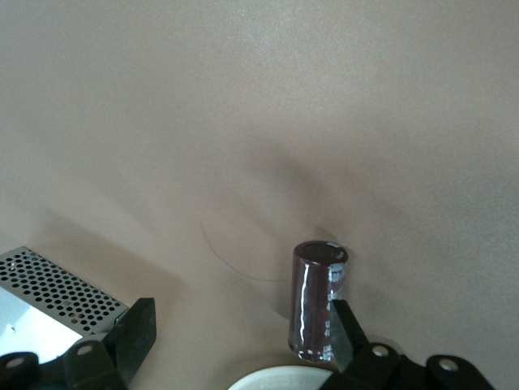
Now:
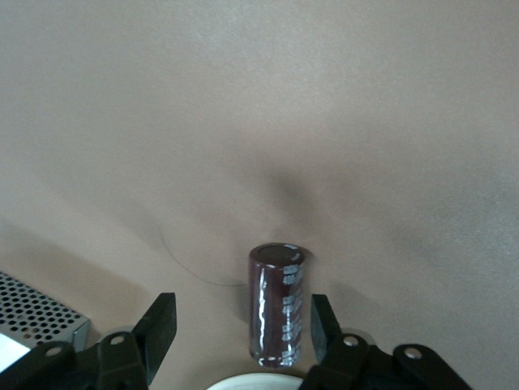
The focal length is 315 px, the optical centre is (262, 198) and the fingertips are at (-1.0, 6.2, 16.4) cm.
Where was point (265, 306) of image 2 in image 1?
[308, 302]
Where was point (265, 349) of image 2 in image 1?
[305, 343]
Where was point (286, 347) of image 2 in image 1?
[328, 342]
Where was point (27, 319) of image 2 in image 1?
[73, 305]
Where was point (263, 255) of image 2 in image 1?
[308, 252]
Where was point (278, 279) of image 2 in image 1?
[323, 277]
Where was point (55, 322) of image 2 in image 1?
[98, 309]
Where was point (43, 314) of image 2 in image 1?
[86, 301]
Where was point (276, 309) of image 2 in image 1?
[319, 305]
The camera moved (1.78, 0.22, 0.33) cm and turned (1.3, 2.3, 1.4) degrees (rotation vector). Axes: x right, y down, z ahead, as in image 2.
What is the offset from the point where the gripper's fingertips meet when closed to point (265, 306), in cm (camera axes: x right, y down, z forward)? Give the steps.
In image 1: (308, 302)
Lens distortion: small
Corrected for the turn = (308, 302) rotated by (-1.3, -2.3, -1.4) degrees = (298, 308)
Shift in x = 298 − 265 = 33 px
Pixels from centre = 298 − 262 = 36 px
Depth = (focal length × move right − pixels from centre × move ahead) ÷ shift = (315 × 1.78 − 36 × 0.33) ÷ 33 = (560.7 − 11.88) ÷ 33 = 548.82 ÷ 33 = 16.6 cm
Right of the camera = (x − centre x) × depth ÷ focal length = (265 − 262) × 16.6 ÷ 315 = 0.2 cm
Down from the camera = (y − centre y) × depth ÷ focal length = (306 − 198) × 16.6 ÷ 315 = 5.7 cm
Offset = (right, down, depth) − fingertips = (0.2, 5.7, 16.6) − (-1.0, 6.2, 16.4) = (1.2, -0.5, 0.2) cm
Between the fingers? yes
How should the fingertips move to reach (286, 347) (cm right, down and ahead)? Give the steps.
In image 1: (328, 342)
Lens distortion: small
Corrected for the turn = (328, 342) rotated by (-1.3, -2.3, -1.4) degrees = (319, 348)
Shift in x = 319 − 286 = 33 px
Pixels from centre = 319 − 262 = 57 px
Depth = (focal length × move right − pixels from centre × move ahead) ÷ shift = (315 × 1.78 − 57 × 0.33) ÷ 33 = (560.7 − 18.81) ÷ 33 = 541.89 ÷ 33 = 16.4 cm
Right of the camera = (x − centre x) × depth ÷ focal length = (286 − 262) × 16.4 ÷ 315 = 1.2 cm
Down from the camera = (y − centre y) × depth ÷ focal length = (347 − 198) × 16.4 ÷ 315 = 7.8 cm
Offset = (right, down, depth) − fingertips = (1.2, 7.8, 16.4) − (-1.0, 6.2, 16.4) = (2.2, 1.6, 0.0) cm
Between the fingers? maybe
